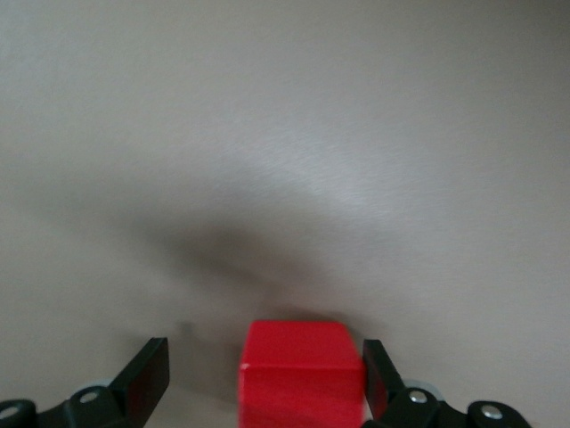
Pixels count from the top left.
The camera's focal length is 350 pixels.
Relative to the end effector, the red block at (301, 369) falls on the right.
